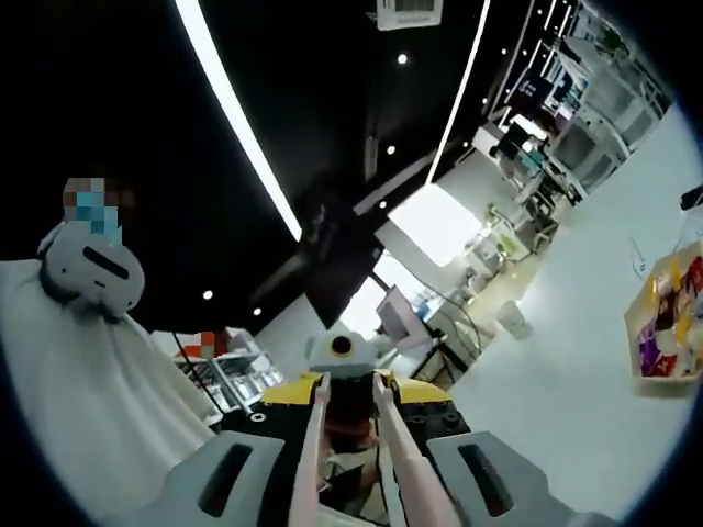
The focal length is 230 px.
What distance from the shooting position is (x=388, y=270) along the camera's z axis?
5.007m

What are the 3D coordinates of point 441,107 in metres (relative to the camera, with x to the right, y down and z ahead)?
(1.659, -3.229, 3.482)

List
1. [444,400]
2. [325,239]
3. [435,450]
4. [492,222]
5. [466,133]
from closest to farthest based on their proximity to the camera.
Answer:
[435,450], [444,400], [325,239], [492,222], [466,133]

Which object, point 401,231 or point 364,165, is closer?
point 364,165

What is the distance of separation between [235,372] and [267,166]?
2.578 metres

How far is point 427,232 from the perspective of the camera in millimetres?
5112

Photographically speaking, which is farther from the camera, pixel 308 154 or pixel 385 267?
pixel 385 267

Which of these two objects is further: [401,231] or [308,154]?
[401,231]

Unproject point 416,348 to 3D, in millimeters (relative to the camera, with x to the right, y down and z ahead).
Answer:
(233, 294, 837)

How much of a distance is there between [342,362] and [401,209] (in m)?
5.446

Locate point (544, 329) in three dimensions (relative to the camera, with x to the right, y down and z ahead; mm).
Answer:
(434, 134, 394)

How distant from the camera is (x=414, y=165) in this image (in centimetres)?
441.7

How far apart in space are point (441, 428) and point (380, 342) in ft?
9.237

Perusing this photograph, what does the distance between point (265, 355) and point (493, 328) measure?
327.2 cm

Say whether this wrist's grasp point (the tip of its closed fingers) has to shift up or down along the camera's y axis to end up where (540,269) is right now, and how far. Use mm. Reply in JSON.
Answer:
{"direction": "up", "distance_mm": 64}

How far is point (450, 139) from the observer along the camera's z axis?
4.668m

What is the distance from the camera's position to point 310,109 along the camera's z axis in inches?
83.86

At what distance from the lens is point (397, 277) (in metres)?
4.942

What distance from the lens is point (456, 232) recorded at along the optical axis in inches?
196.72

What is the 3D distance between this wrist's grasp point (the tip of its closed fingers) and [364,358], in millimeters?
142

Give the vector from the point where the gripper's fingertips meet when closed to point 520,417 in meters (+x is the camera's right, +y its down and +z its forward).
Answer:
(0.262, 0.188, 0.129)

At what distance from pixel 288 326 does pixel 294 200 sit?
254.2 centimetres

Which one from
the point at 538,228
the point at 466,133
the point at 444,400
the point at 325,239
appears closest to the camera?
the point at 444,400

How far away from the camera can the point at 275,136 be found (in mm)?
2162

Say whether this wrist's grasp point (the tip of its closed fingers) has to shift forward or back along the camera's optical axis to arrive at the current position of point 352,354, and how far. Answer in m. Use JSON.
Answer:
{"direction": "forward", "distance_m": 0.136}

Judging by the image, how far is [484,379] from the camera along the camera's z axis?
46.5 cm

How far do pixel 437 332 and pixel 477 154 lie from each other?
6.599 m
